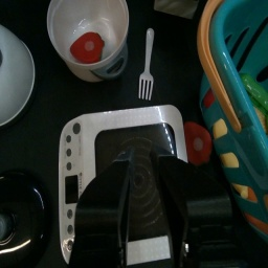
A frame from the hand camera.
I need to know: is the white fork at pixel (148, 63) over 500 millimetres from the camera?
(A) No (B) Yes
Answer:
A
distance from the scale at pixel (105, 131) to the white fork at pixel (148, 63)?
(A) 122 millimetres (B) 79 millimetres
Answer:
A
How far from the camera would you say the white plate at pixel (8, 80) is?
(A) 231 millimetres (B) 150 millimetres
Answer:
A
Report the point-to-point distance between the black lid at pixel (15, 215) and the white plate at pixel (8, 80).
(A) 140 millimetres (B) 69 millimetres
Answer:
A
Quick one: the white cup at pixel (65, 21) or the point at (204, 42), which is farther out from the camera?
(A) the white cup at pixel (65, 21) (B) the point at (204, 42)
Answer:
A
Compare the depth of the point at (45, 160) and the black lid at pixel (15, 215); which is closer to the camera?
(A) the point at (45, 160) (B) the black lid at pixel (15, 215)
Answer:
B
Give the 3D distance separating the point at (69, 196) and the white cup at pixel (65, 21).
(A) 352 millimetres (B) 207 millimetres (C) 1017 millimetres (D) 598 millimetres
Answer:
B
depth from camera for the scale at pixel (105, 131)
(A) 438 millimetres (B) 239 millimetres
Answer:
B
